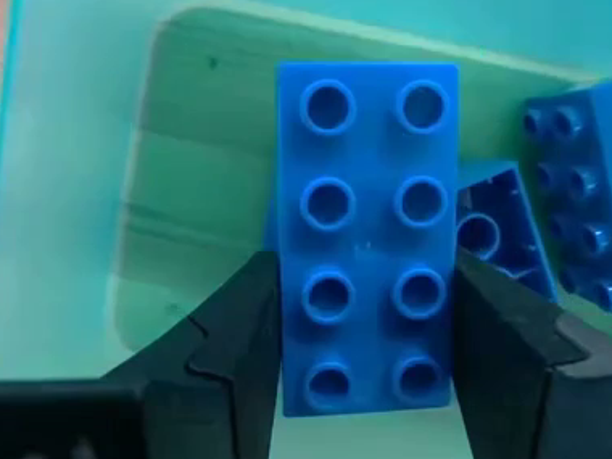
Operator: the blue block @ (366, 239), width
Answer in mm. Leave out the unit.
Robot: 31
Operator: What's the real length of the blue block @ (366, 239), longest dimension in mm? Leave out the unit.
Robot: 61
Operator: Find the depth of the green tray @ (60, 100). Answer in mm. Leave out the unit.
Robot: 146
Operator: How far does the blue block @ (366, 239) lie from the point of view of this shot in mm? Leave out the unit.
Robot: 90
